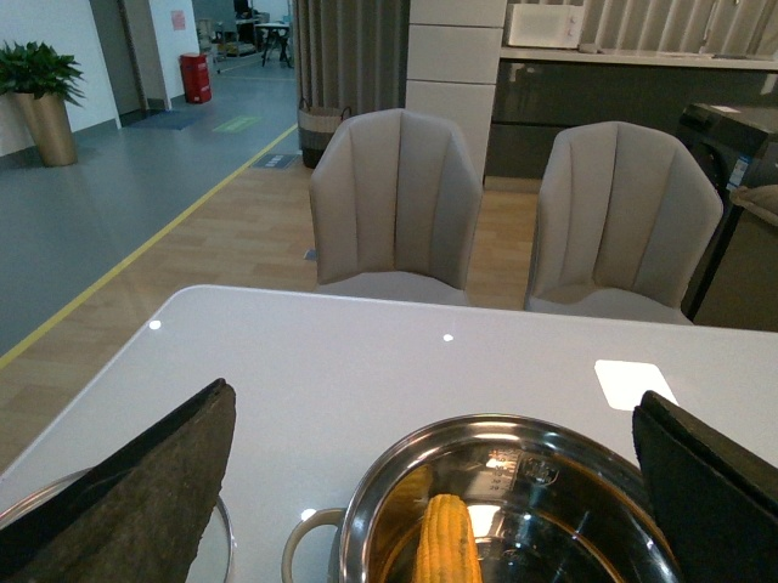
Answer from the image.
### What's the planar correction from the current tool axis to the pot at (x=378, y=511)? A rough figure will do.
0.01m left, 0.22m down

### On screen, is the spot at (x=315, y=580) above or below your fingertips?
Below

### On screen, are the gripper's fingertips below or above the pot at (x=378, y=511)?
Above

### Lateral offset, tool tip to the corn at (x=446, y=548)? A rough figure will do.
0.03m right

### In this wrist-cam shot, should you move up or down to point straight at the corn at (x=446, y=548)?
Down

